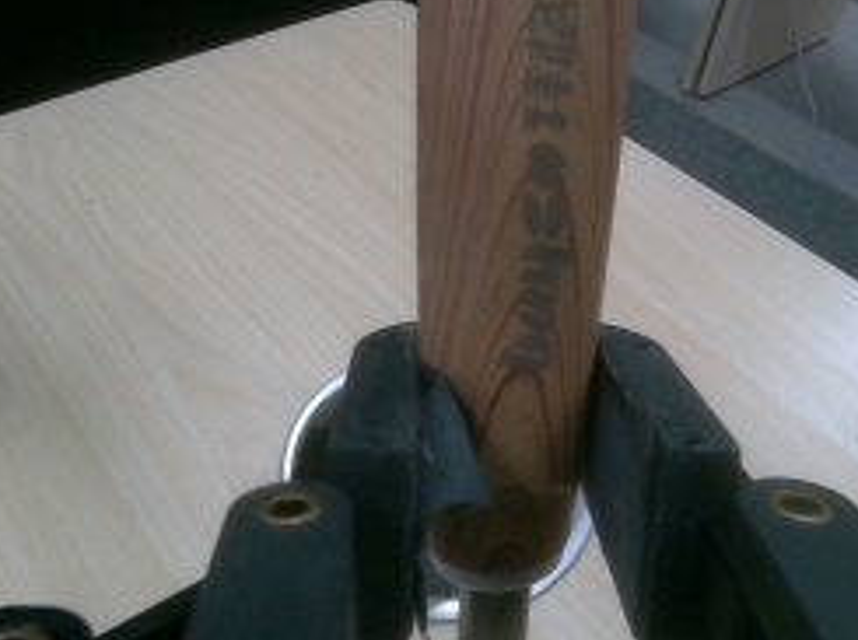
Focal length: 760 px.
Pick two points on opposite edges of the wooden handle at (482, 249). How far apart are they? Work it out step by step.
Actual span ≈ 2.1 cm
Opposite edges: (418, 247), (603, 253)
Span in the image = √((603 - 418)² + (253 - 247)²) = 185 px
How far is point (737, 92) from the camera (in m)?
1.718
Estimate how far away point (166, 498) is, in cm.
34.0
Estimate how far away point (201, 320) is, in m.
0.411
